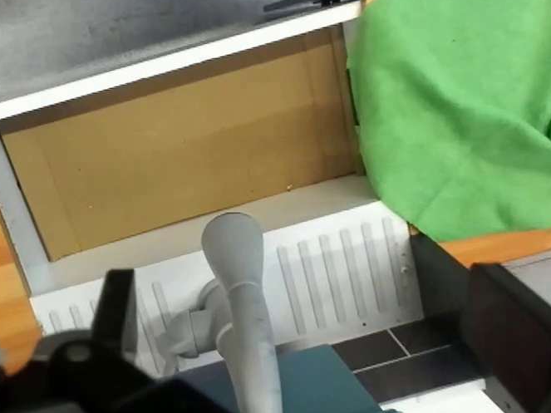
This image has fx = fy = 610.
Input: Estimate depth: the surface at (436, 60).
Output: approximately 0.489 metres
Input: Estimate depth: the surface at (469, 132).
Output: approximately 0.504 metres
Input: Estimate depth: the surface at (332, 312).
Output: approximately 0.550 metres
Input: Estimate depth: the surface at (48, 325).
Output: approximately 0.496 metres
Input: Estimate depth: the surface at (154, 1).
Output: approximately 0.962 metres
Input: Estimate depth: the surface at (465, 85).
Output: approximately 0.500 metres
